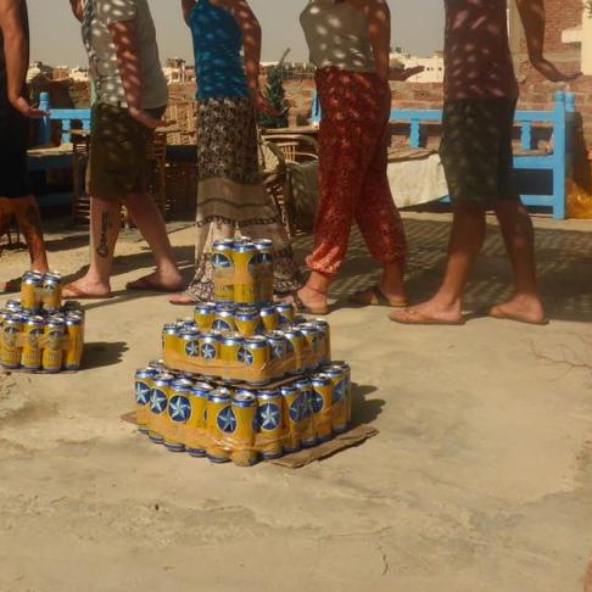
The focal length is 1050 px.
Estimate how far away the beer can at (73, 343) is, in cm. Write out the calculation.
Edge pixels: (75, 309), (74, 370)
True size ≈ 25.2 cm
Apparent size = √((75 - 74)² + (370 - 309)²) = 61 px
Depth = focal length · true size / apparent size = 1050 · 25.2 / 61 = 433.8 cm
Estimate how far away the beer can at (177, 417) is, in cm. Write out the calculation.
Edge pixels: (182, 376), (176, 449)
True size ≈ 23.7 cm
Apparent size = √((182 - 176)² + (449 - 376)²) = 73 px
Depth = focal length · true size / apparent size = 1050 · 23.7 / 73 = 340.9 cm
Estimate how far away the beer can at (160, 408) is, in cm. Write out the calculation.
Edge pixels: (163, 373), (154, 440)
True size ≈ 22.2 cm
Apparent size = √((163 - 154)² + (440 - 373)²) = 68 px
Depth = focal length · true size / apparent size = 1050 · 22.2 / 68 = 342.8 cm
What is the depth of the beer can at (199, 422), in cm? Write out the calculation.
Edge pixels: (201, 381), (195, 454)
True size ≈ 23.3 cm
Apparent size = √((201 - 195)² + (454 - 381)²) = 73 px
Depth = focal length · true size / apparent size = 1050 · 23.3 / 73 = 335.1 cm
